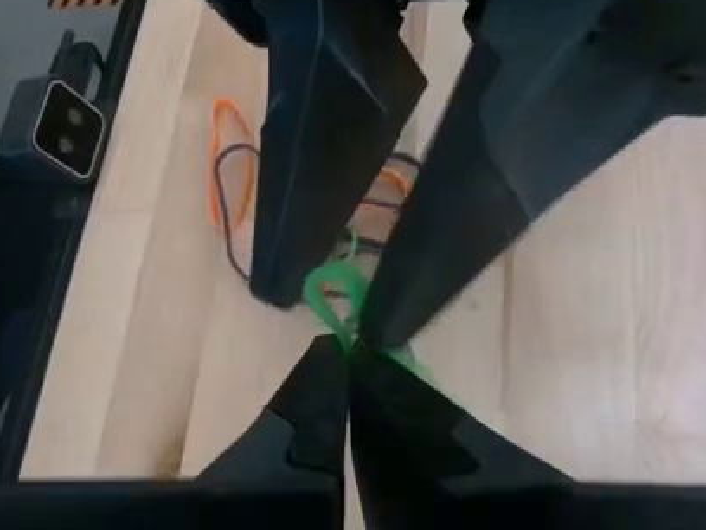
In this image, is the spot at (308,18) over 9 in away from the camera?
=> No
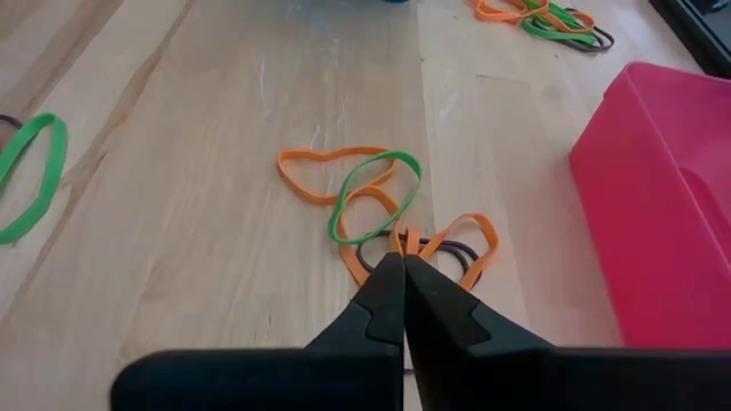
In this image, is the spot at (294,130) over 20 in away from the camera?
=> No
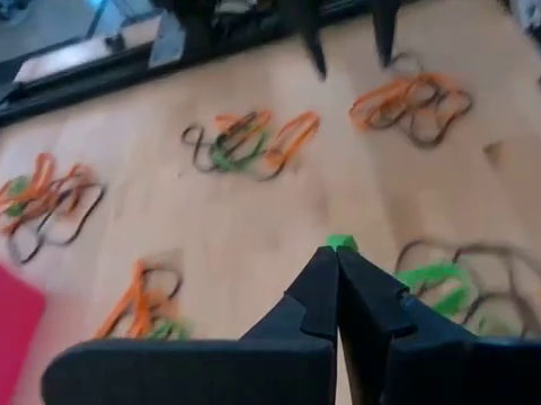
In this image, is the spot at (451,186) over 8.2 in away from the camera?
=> Yes
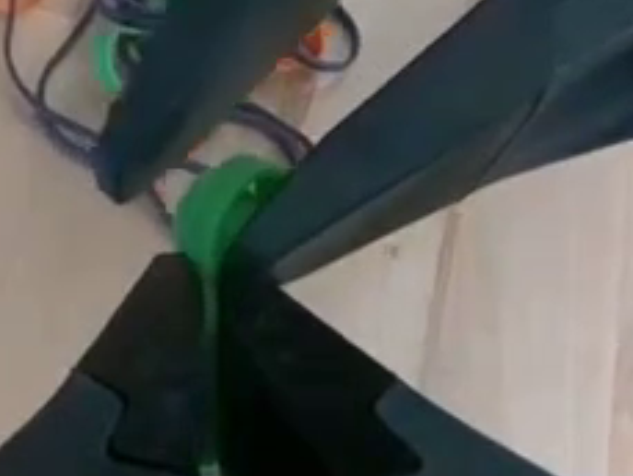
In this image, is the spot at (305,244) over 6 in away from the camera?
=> No
